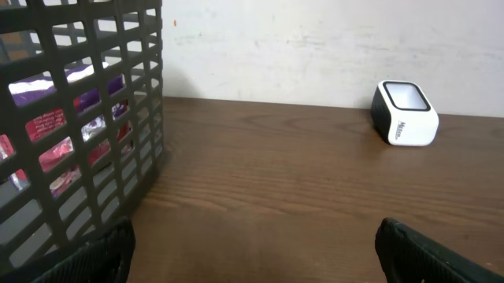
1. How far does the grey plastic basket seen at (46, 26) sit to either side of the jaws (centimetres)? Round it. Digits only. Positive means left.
11
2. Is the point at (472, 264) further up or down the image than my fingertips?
down
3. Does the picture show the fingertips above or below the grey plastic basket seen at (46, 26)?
below
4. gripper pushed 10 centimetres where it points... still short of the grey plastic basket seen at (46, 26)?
no
